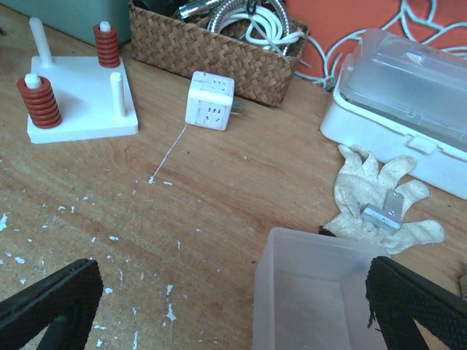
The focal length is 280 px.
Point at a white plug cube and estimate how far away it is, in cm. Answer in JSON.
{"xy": [210, 100], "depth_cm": 35.8}
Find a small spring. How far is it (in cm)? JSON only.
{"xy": [106, 45], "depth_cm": 39.0}
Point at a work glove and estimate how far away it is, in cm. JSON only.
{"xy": [379, 197], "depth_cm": 38.0}
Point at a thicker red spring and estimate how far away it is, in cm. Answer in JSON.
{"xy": [39, 102], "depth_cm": 29.1}
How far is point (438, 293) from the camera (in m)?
0.066
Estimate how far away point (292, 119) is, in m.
0.457
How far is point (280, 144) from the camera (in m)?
0.413
